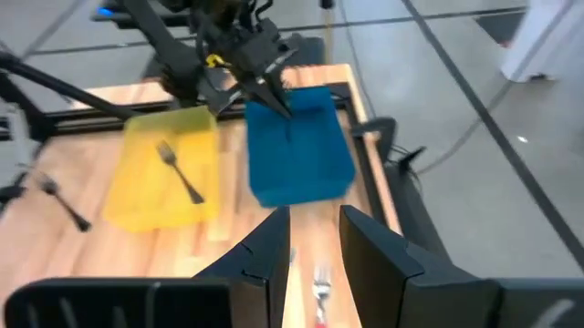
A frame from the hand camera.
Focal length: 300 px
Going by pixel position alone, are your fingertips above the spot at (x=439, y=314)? Yes
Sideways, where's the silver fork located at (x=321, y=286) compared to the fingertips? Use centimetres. 3.7 cm to the right
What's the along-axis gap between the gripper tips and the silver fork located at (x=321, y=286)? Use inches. Approximately 10.5 in
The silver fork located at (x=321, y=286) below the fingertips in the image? Yes
